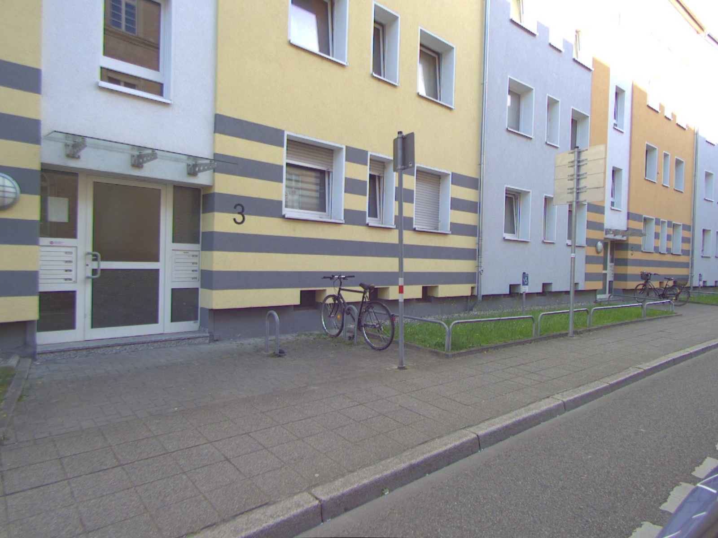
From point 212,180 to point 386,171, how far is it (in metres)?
3.84

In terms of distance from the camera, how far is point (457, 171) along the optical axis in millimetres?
10309

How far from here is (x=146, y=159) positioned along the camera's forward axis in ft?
18.2

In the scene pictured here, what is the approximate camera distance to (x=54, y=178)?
18.1ft

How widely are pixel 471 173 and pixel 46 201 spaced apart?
28.1 ft

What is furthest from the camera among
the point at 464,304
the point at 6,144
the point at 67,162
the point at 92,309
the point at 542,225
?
the point at 542,225

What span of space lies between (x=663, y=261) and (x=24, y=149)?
2141cm

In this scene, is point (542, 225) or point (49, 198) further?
point (542, 225)

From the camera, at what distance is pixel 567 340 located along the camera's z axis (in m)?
7.99

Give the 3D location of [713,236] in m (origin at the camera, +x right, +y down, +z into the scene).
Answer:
(17.96, -1.60, 22.80)

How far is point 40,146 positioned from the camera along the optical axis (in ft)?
16.6

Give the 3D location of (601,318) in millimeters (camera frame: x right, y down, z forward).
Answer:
(5545, 1088, 10258)

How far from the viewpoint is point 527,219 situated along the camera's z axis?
12.6 meters

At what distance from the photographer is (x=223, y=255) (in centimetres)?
660

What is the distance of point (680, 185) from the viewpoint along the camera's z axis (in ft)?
64.7

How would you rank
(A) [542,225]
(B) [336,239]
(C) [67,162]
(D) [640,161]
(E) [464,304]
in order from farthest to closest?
(D) [640,161] > (A) [542,225] > (E) [464,304] > (B) [336,239] > (C) [67,162]

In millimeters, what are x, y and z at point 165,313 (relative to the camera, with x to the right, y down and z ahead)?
(-2839, 624, 6498)

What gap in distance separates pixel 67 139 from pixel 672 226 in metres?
21.9

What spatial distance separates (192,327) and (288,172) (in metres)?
3.02

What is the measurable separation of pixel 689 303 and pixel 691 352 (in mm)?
9893

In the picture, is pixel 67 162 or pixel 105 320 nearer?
pixel 67 162

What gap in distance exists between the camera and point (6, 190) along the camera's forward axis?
4799 mm

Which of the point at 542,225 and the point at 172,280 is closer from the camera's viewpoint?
the point at 172,280
